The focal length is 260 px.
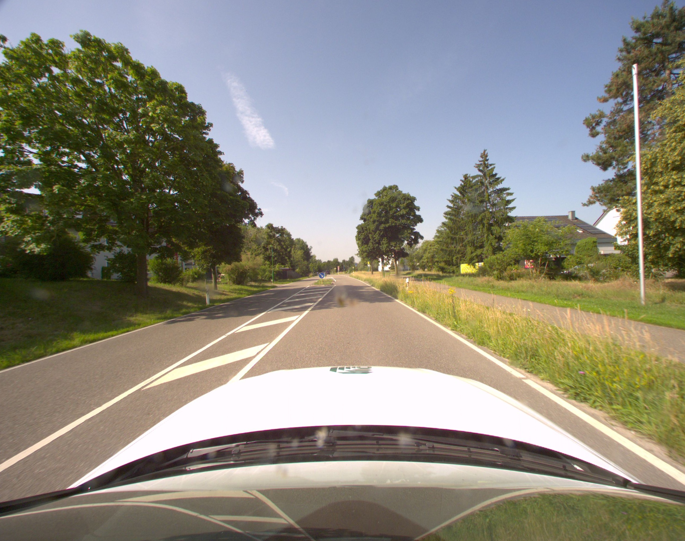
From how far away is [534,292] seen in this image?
40.8 ft

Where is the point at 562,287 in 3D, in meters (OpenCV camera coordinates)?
(9.68, 0.81, 11.53)

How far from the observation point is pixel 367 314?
8918 mm

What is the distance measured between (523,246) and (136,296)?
22.4m

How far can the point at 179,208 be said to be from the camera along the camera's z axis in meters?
10.5

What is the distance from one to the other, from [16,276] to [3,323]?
9346 millimetres

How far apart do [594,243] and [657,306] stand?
33.3m

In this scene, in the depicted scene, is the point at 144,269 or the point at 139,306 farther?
the point at 144,269

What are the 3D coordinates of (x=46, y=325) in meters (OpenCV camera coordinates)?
(-8.83, 1.64, 7.52)

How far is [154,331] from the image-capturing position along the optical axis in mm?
7438

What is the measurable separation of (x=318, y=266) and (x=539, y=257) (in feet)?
61.5

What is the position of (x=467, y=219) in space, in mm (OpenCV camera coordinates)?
(16549, -6671, 35360)

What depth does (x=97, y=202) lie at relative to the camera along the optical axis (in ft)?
28.2

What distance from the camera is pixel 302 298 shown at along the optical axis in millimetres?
14951

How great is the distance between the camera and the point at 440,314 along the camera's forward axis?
747cm

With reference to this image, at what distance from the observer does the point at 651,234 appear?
8.84m

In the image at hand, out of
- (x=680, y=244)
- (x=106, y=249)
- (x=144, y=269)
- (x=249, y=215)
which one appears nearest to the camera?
(x=680, y=244)

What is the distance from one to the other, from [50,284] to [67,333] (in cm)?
506

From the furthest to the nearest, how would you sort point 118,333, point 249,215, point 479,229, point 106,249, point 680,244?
point 479,229, point 249,215, point 106,249, point 680,244, point 118,333

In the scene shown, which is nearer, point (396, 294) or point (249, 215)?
point (396, 294)

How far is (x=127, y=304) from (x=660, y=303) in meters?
20.1

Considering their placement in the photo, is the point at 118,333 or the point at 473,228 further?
the point at 473,228

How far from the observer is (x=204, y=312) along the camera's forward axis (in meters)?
11.0
